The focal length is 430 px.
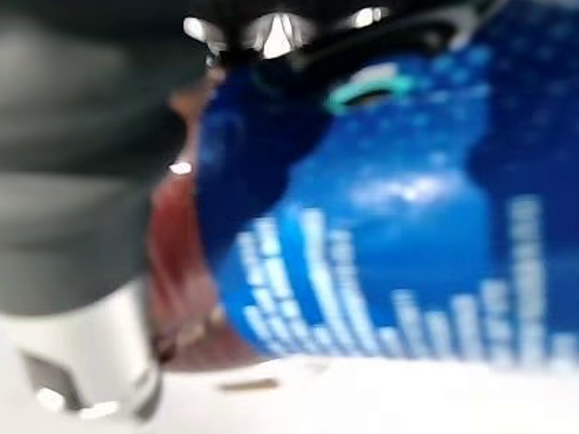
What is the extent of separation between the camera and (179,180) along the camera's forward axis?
0.080 metres

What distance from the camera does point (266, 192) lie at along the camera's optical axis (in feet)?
0.235

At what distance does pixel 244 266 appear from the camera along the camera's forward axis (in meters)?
0.075

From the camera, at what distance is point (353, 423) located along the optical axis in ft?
0.431

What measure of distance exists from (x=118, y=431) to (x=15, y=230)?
0.086 meters

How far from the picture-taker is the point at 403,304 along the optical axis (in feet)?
0.224

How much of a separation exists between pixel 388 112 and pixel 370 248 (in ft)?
0.069

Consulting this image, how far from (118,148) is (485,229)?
4.8 cm

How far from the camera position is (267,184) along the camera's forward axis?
7.2 centimetres

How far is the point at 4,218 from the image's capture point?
50 mm

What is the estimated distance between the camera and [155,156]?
0.183 ft

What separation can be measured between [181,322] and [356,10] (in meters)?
0.067

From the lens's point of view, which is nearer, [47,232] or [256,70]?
[47,232]

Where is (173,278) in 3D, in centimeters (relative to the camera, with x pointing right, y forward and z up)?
(-2.3, 8.3, -1.2)

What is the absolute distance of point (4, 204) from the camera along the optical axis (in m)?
0.049

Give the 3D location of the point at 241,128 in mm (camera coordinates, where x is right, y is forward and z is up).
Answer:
(-8, 76, 15)

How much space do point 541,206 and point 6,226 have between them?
0.216 feet

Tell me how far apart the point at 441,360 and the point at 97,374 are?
2.38 inches

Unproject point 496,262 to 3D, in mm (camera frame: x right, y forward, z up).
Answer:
(27, 60, -6)

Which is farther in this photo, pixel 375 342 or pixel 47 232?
pixel 375 342

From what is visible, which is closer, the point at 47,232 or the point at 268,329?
the point at 47,232
